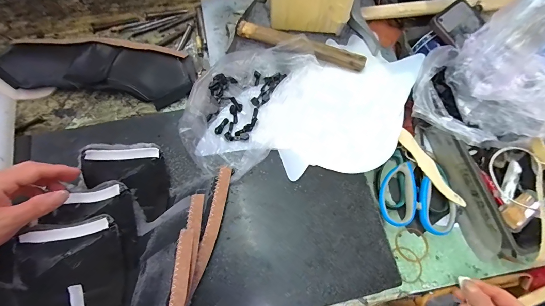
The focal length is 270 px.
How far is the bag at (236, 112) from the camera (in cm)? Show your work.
Endpoints: (278, 46), (208, 174)
Real span ≈ 20.1 cm
Span in pixels = √((278 - 208)² + (174 - 46)²) = 146 px
Distance from the camera = focal length × real span / span in pixels = 270 × 20.1 / 146 = 37.2 cm
